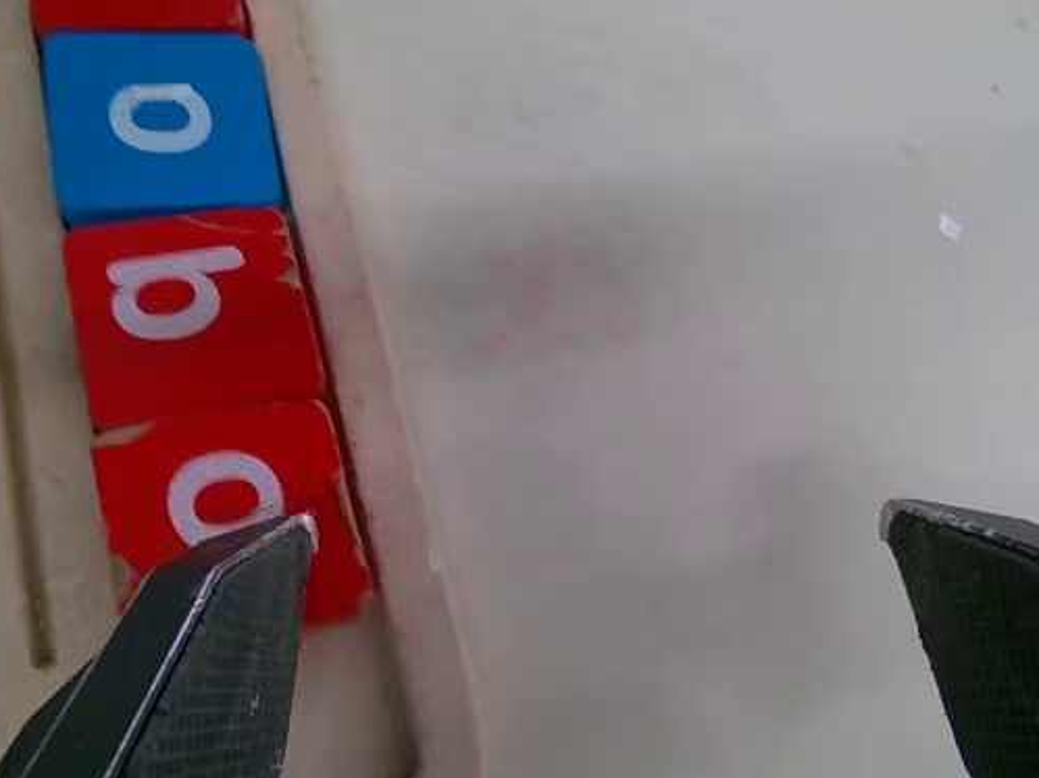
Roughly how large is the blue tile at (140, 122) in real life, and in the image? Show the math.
True size: about 3.0 cm
Edge pixels: (51, 131), (266, 111)
Apparent size = sqrt((266 - 51)^2 + (131 - 111)^2) = 216 px
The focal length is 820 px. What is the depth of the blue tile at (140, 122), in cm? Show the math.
Depth = focal length * true size / apparent size = 820 * 3.0 / 216 = 11.4 cm
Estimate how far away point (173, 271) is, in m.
0.113
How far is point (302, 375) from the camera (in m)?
0.113
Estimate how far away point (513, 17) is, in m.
0.150
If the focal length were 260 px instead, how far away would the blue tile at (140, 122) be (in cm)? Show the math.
Depth = focal length * true size / apparent size = 260 * 3.0 / 216 = 3.6 cm
